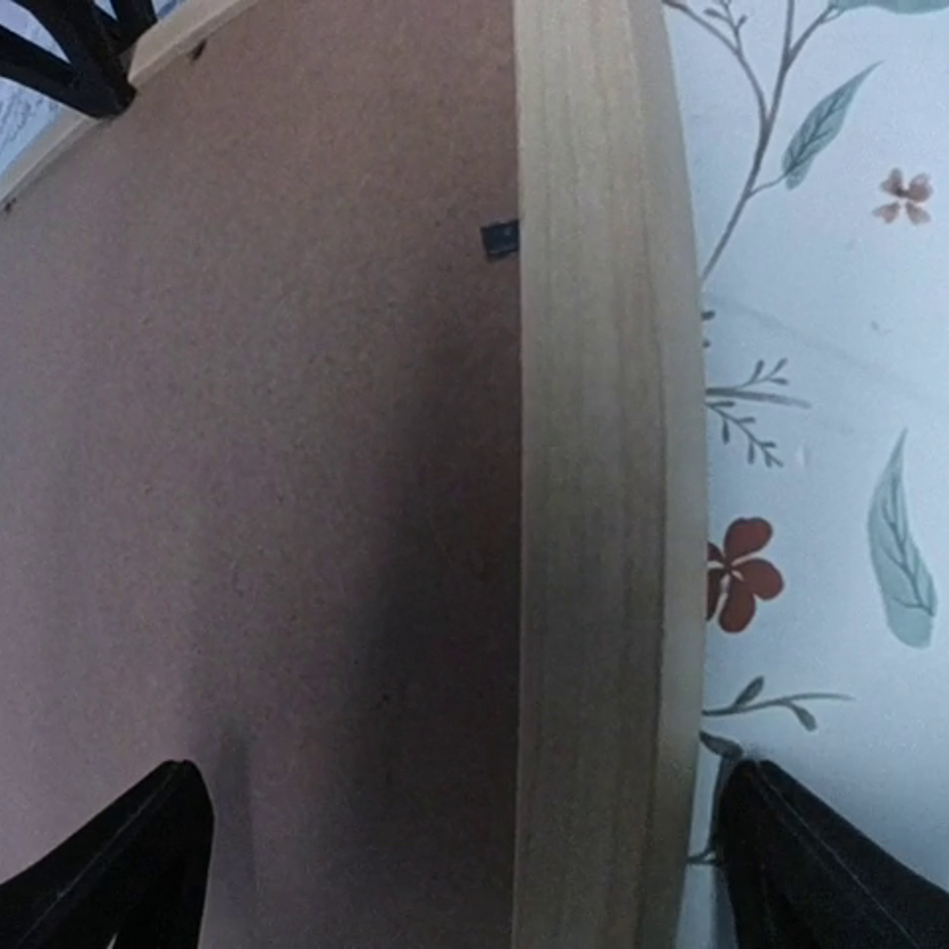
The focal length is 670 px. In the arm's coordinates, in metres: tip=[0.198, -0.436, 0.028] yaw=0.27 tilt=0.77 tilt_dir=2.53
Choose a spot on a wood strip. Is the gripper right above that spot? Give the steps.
Wood strip: at (613, 337)
Where the gripper would land: (509, 780)
Error right in the picture ≈ 0.023 m
Error up in the picture ≈ 0.071 m
Picture right, in the arm's axes = (cos(yaw), sin(yaw)) = (cos(0.27), sin(0.27)) = (0.964, 0.267)
Picture up, in the arm's axes = (-sin(yaw), cos(yaw)) = (-0.267, 0.964)
Move = error right × picture right + error up × picture up = 0.023 × (0.964, 0.267) + 0.071 × (-0.267, 0.964) = (0.003, 0.075) m
Goal = tip + move = (0.198, -0.436) + (0.003, 0.075) = (0.201, -0.361) m
Length of the move = √(0.003² + 0.075²) = 0.075 m
Lined up (within 0.02 m)? 0.075 ≥ 0.02, so no
